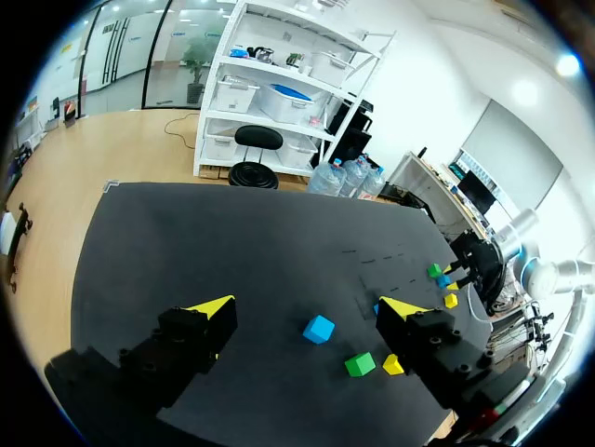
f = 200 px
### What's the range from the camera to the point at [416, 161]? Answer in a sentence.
The picture puts the point at [416, 161] at a depth of 2.44 metres.

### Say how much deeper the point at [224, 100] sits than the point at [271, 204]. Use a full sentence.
The depth of the point at [224, 100] minus the depth of the point at [271, 204] comes out to 0.62 metres.

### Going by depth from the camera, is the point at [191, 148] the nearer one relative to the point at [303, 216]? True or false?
False

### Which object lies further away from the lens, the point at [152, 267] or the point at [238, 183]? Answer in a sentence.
As for the point at [152, 267] and the point at [238, 183], the farther away is the point at [238, 183].

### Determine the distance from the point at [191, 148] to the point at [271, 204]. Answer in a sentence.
As the crow flies, the point at [191, 148] to the point at [271, 204] is 1.80 metres.

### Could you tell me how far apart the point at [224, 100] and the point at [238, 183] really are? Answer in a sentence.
The direct distance between the point at [224, 100] and the point at [238, 183] works out to 0.64 metres.

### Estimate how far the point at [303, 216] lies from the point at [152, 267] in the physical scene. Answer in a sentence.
A string stretched from the point at [152, 267] to the point at [303, 216] would measure 0.32 metres.

